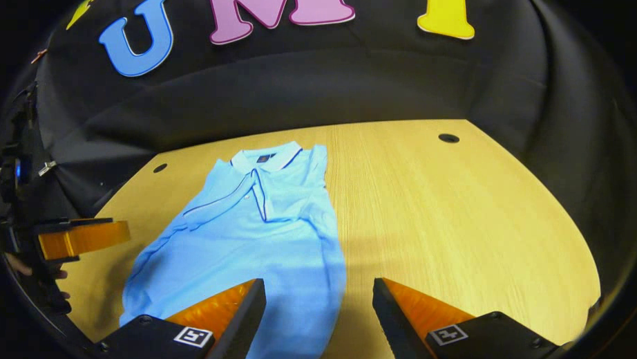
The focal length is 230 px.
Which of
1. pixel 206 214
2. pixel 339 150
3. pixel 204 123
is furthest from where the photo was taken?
pixel 204 123

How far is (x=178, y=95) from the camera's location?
53.0cm

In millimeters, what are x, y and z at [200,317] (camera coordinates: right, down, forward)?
(-59, 78, 78)

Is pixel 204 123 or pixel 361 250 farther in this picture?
pixel 204 123

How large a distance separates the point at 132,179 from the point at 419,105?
3.217 feet

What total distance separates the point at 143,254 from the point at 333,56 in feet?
2.01

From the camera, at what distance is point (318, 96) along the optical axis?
55.7 centimetres

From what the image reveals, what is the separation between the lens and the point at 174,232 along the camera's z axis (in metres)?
0.32

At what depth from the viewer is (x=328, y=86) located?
53.0cm

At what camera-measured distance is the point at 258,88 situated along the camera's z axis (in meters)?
0.54

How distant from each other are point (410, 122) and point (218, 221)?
0.56 metres

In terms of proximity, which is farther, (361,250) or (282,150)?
(282,150)

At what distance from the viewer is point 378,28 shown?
39.1cm

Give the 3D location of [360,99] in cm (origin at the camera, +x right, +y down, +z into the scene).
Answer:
(11.3, -24.7, 55.7)

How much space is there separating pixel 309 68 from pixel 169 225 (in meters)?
0.51

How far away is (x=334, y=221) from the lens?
29.9 centimetres

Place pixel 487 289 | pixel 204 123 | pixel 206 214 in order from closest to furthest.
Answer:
pixel 487 289 < pixel 206 214 < pixel 204 123

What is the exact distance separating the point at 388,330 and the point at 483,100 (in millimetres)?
713

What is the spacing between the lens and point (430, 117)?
58.0 centimetres

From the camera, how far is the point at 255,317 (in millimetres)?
105

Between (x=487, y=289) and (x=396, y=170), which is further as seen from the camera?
(x=396, y=170)

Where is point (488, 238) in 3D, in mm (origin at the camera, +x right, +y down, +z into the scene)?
(219, 83, 212)

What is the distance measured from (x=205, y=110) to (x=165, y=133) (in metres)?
0.20
